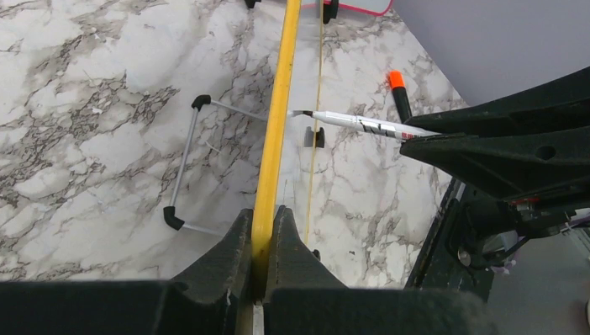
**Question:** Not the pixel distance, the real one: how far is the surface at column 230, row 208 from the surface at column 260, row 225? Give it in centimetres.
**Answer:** 28

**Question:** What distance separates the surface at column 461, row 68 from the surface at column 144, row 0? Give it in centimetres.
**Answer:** 66

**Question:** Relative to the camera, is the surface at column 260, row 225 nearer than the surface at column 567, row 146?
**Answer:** yep

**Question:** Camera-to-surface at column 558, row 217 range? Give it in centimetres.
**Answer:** 50

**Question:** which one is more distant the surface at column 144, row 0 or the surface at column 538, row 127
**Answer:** surface at column 144, row 0

